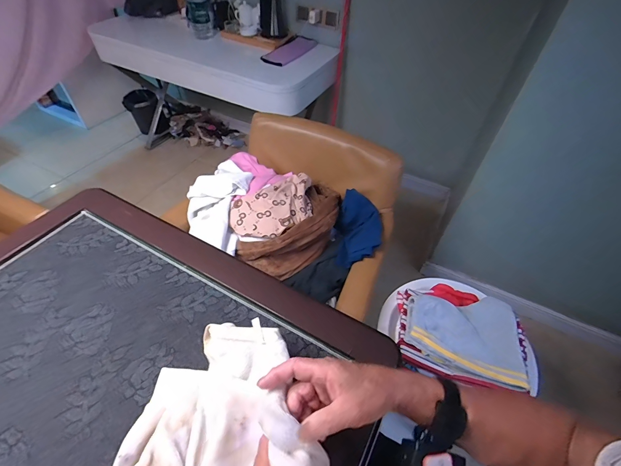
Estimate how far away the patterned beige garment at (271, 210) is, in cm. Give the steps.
Edge pixels: (229, 219), (311, 184)
True span ~ 27.9 cm
Span in the image = sqrt((311 - 229)**2 + (219 - 184)**2) = 89 px
Focal length ~ 310 px
Depth = focal length * true span / span in the image = 310 * 27.9 / 89 = 97.2 cm
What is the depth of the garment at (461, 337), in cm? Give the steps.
Edge pixels: (402, 338), (528, 367)
True span ~ 31.3 cm
Span in the image = sqrt((528 - 402)**2 + (367 - 338)**2) = 129 px
Depth = focal length * true span / span in the image = 310 * 31.3 / 129 = 75.2 cm
